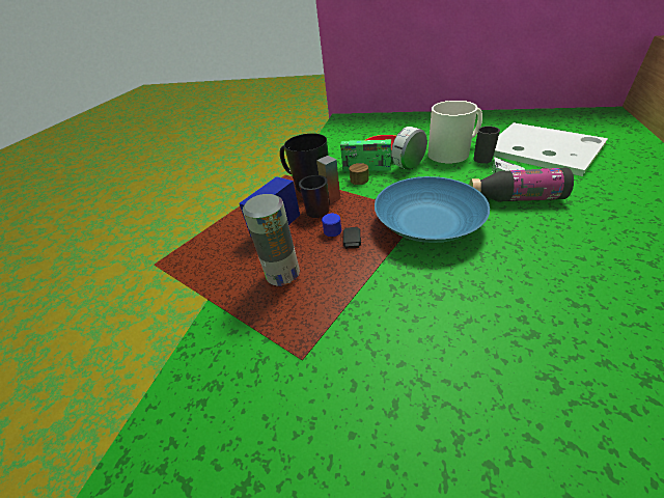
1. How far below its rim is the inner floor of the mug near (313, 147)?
8.8 centimeters
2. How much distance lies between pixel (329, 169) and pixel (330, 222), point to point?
11.3 centimeters
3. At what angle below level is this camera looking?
41 deg
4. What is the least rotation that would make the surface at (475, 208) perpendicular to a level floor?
44 deg
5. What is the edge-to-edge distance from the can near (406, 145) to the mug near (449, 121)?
1.6 centimeters
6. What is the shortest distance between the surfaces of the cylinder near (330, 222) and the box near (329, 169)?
7.2 centimeters
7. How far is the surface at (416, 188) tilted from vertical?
44 deg
